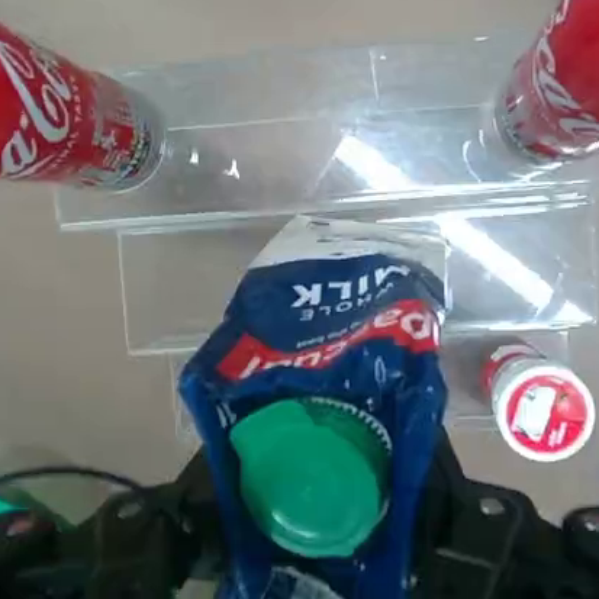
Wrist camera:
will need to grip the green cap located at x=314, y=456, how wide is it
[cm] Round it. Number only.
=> 3
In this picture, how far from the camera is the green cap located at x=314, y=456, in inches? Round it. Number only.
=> 4
